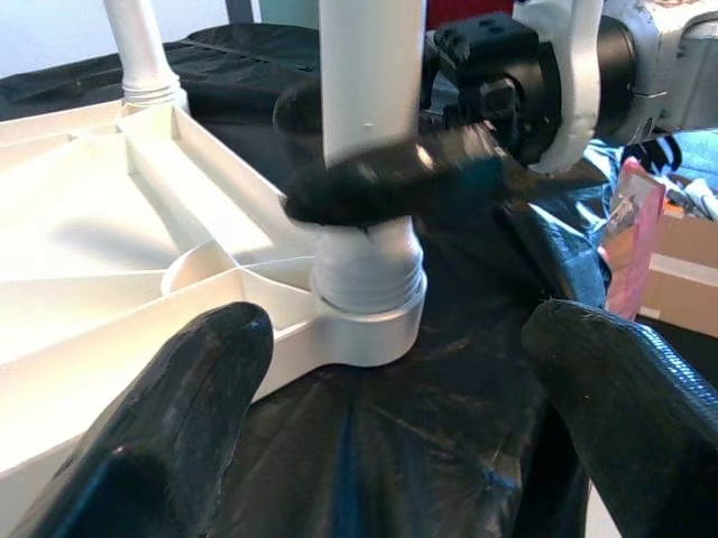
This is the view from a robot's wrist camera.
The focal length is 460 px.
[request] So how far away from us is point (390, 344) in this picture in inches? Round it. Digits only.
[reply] 8
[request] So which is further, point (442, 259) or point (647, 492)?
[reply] point (442, 259)
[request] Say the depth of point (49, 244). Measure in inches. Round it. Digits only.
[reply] 11
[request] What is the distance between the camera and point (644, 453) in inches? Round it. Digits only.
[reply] 3
